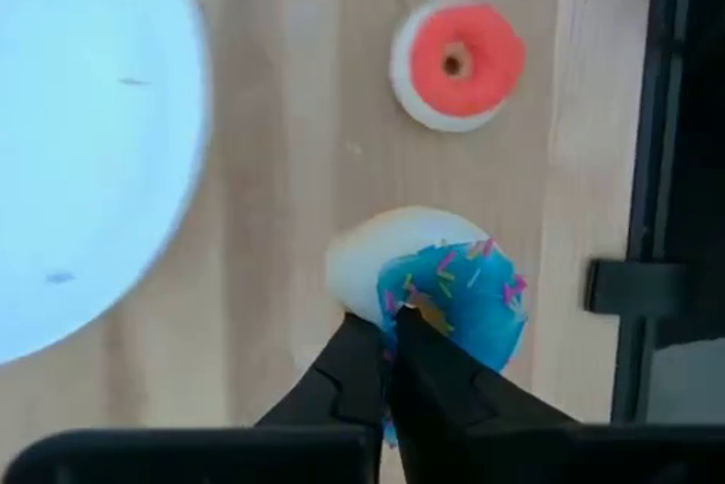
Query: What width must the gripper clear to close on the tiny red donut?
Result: approx. 5.3cm
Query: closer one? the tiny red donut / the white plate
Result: the white plate
